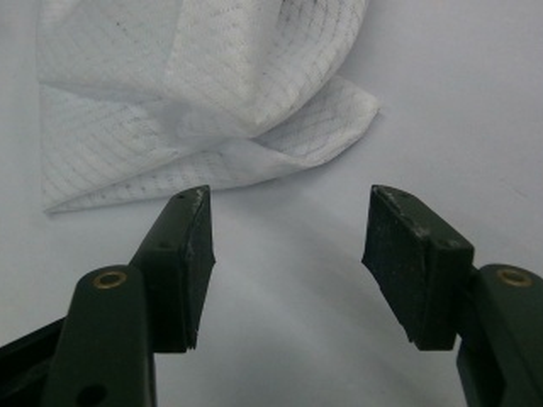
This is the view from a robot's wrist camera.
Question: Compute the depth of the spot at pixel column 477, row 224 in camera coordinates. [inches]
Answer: 5 in

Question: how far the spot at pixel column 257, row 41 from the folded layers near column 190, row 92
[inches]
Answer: 1 in

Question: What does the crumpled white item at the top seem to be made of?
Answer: Thin fabric or a paper-like material.

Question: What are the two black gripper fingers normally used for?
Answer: They are used for grasping and holding objects.

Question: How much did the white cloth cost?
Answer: Can't tell from the photo.

